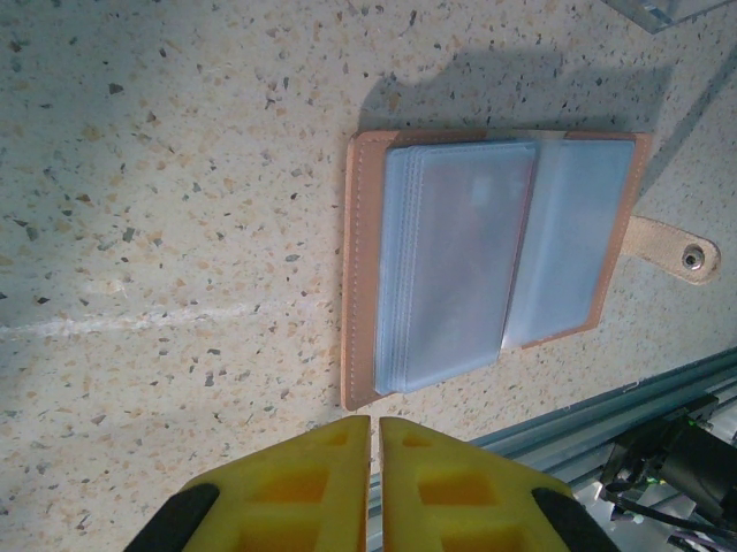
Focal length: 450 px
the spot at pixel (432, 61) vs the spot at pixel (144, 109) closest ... the spot at pixel (144, 109)
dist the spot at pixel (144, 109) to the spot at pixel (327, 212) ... 5.9 cm
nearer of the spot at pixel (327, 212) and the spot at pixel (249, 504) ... the spot at pixel (249, 504)
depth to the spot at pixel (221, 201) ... 12.5 cm
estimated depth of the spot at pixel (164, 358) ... 13.3 cm
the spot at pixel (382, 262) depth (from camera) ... 15.5 cm
